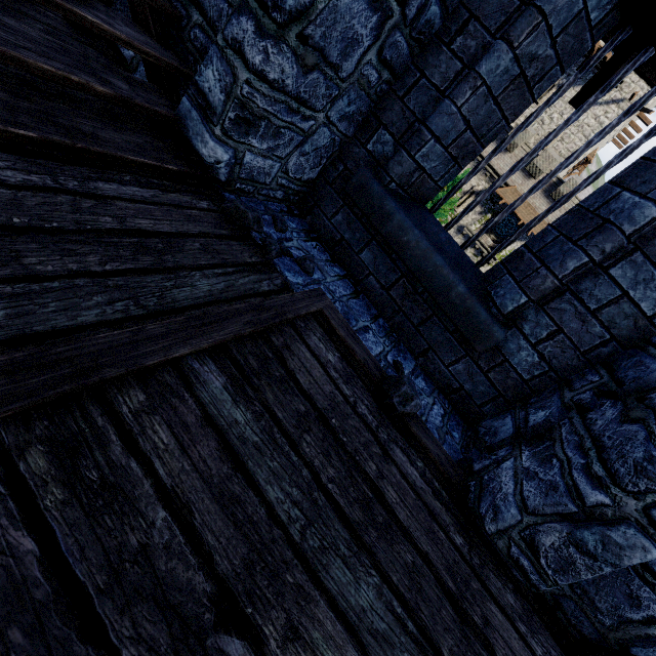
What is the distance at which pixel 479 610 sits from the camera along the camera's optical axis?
167 cm

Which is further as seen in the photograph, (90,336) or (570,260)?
(570,260)

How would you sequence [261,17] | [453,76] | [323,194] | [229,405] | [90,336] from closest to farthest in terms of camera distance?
[90,336], [229,405], [261,17], [453,76], [323,194]

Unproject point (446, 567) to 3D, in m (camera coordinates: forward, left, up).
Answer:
(1.69, -0.61, -1.24)

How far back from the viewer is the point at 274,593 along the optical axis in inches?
42.5

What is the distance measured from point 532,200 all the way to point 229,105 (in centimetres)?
3254

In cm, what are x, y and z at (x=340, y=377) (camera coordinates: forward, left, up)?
(206, -8, -31)

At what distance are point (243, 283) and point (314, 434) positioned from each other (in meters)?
1.06

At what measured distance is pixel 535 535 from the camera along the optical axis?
5.80 feet

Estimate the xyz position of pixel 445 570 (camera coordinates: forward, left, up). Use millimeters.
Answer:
(1676, -600, -1239)

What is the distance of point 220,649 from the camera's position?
2.98 feet

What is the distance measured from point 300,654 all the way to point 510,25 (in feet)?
12.1

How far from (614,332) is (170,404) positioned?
9.75ft

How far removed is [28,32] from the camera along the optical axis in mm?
1708

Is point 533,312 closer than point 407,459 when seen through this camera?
No

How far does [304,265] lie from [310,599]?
2.13 m

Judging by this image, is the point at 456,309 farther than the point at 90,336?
Yes

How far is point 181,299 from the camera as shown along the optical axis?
1.68m

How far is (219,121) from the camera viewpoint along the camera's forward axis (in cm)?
215

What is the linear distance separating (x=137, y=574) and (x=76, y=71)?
242 cm

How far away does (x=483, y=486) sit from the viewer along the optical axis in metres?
2.10

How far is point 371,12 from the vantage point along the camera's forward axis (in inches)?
80.4

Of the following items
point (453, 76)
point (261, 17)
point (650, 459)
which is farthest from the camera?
point (453, 76)
